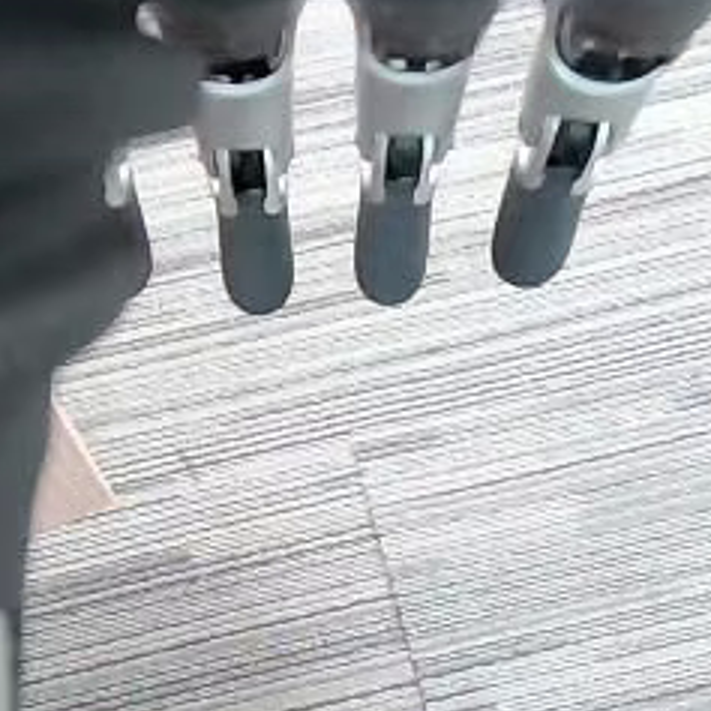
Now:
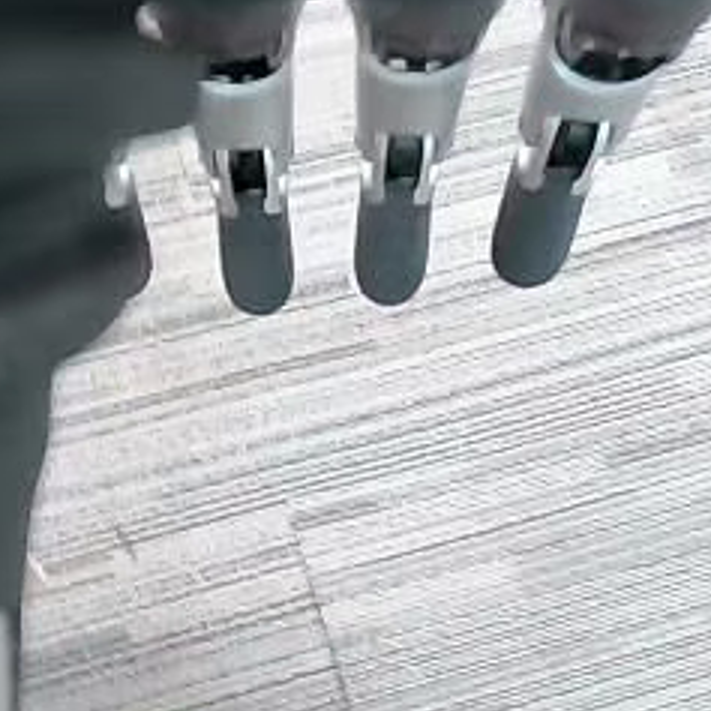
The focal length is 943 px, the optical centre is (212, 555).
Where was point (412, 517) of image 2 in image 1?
[476, 452]
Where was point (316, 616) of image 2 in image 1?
[375, 546]
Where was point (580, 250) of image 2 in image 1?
[659, 188]
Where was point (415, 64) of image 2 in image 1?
on the gripper
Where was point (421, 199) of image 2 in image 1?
on the gripper
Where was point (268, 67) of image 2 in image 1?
on the gripper
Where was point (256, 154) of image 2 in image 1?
on the gripper
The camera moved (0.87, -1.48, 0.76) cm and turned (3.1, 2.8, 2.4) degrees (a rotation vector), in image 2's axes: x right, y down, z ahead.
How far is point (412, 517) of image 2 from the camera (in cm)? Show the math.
Same point in image 1: (476, 452)
Lens distortion: small
Corrected for the turn = (476, 452) rotated by (-3.1, -2.8, -2.4) degrees = (422, 495)
Disparity in y = 495 − 517 = -22 px
Pixels from centre = 495 − 555 = -60 px
Depth = (focal length × move down − pixels from centre × move ahead) / disparity = (943 × (-1.48) − (-60) × 0.76) / (-22) = (-1395.64 − (-45.6)) / (-22) = -1350.04 / (-22) = 61.4 cm
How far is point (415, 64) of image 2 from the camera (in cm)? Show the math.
Same point in image 1: it moves with the camera, so can't triangulate
Estimated depth ≈ 13.9 cm
